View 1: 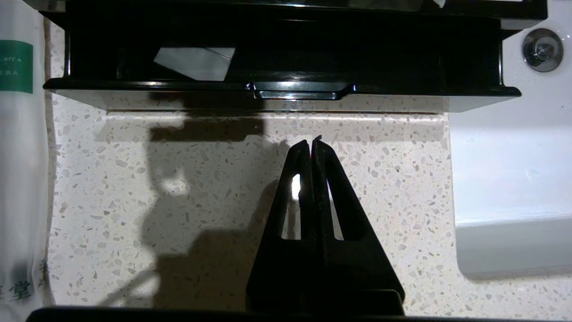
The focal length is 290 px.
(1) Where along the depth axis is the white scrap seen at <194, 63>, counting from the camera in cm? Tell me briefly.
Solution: Approximately 16.3 cm.
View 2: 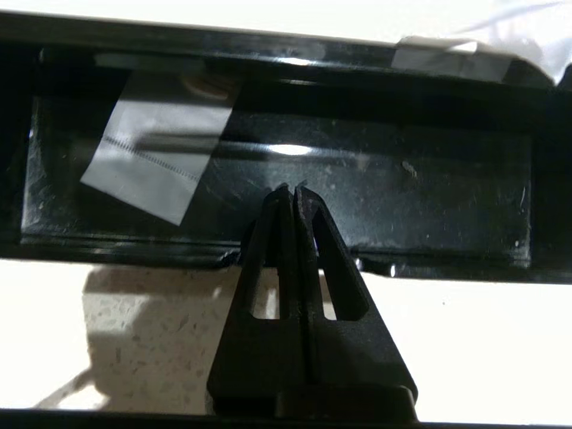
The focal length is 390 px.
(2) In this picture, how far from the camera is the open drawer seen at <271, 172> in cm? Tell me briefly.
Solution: About 15.1 cm from the camera.
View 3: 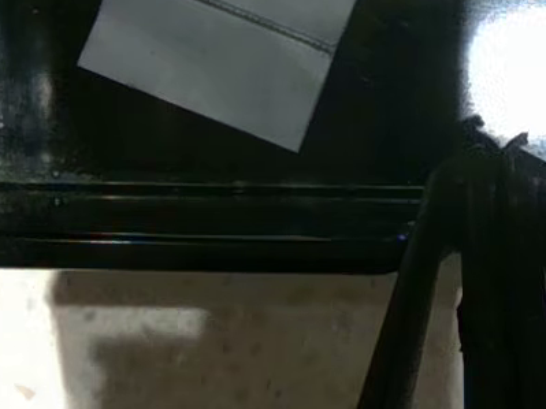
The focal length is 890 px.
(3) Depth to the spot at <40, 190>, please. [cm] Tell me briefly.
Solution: Looks like 16.7 cm.
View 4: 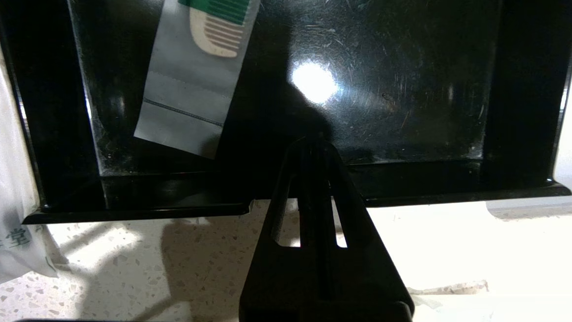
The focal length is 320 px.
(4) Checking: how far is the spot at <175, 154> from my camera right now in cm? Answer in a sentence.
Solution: That's 16.6 cm.
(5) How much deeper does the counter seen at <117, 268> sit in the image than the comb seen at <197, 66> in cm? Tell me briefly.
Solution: Looks like 2.7 cm.
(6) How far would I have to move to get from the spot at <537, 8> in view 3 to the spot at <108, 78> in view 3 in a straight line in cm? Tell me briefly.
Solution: About 7.7 cm.
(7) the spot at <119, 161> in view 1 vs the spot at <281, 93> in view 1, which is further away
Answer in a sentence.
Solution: The spot at <119, 161> in view 1 is further.
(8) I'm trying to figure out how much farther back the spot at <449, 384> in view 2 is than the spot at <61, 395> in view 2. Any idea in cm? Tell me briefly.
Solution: 2.2 cm behind.
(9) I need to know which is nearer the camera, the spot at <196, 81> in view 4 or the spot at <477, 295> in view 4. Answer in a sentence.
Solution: The spot at <196, 81> in view 4 is the nearer one.
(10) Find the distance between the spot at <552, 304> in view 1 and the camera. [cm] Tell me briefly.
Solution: Maybe 19.4 cm.
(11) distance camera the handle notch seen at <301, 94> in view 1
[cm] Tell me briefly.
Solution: 13.8 cm.
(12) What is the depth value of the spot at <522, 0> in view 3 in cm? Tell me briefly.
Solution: Approximately 15.2 cm.
